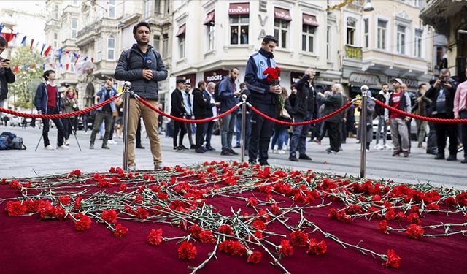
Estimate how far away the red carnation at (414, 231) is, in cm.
265.6
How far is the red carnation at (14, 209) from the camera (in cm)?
286.1
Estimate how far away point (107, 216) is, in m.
2.674
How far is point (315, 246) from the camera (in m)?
2.225
